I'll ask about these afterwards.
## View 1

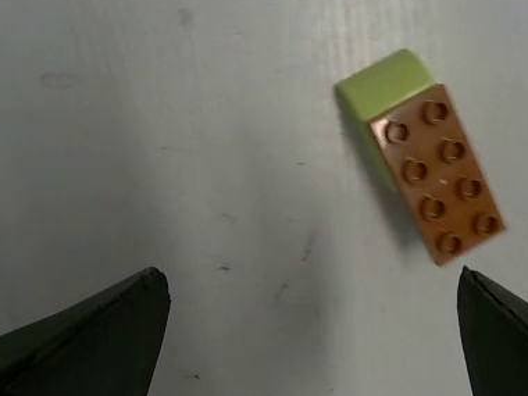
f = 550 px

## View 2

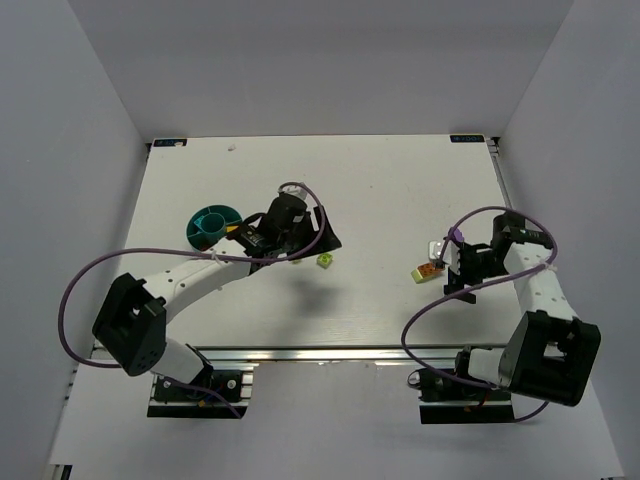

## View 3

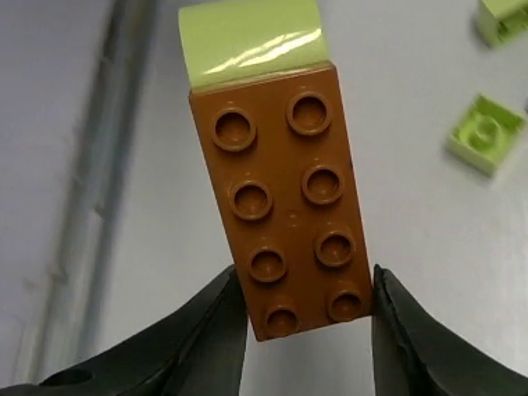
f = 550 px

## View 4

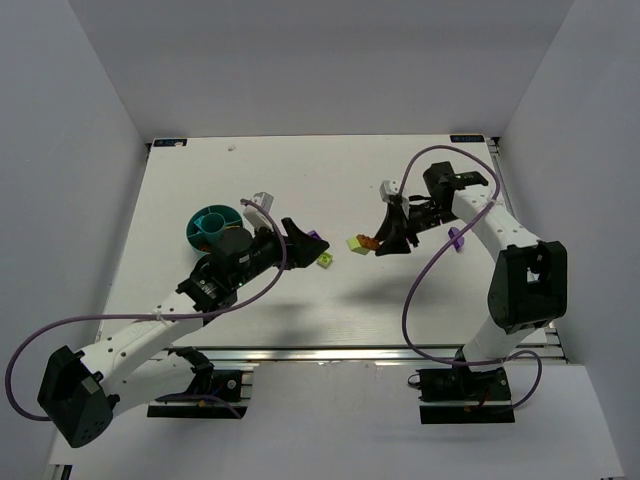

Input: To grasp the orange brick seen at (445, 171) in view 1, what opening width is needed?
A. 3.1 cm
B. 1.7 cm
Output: A
